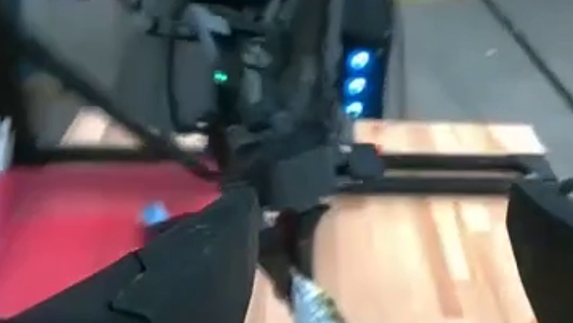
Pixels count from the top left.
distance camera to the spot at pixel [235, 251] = 9cm
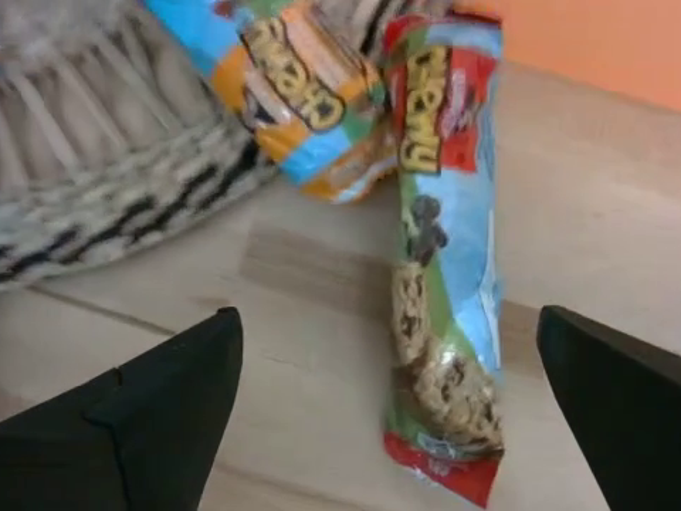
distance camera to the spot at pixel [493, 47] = 12cm
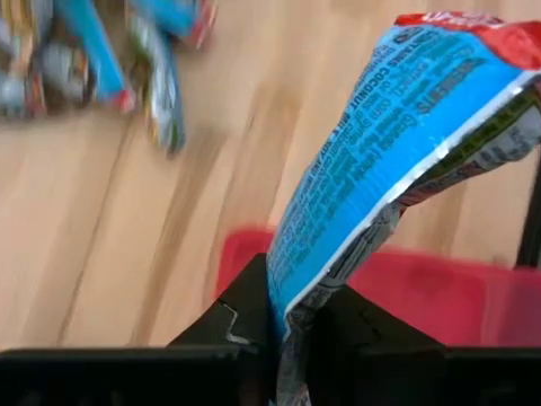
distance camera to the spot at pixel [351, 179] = 6cm
